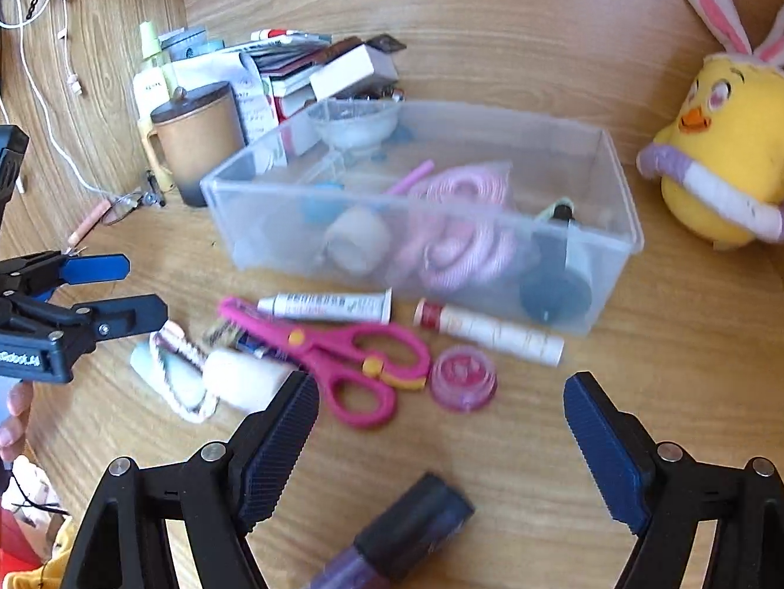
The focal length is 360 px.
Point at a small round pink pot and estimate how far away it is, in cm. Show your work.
Pixel: (463, 379)
Edge pixels: (430, 370), (496, 387)
Apparent span = √((496 − 430)² + (387 − 370)²) = 68 px
Physical span ≈ 3.3 cm
Depth = focal length × physical span ÷ apparent span = 360 × 3.3 ÷ 68 = 17.5 cm
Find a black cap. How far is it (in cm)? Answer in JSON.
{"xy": [388, 546], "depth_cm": 10.4}
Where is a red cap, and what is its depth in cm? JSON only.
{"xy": [429, 315], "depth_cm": 19.9}
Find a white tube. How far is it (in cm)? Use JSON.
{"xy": [329, 306], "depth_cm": 20.5}
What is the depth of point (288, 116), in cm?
33.6
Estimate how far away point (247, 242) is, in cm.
22.6
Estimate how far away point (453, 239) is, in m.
0.18
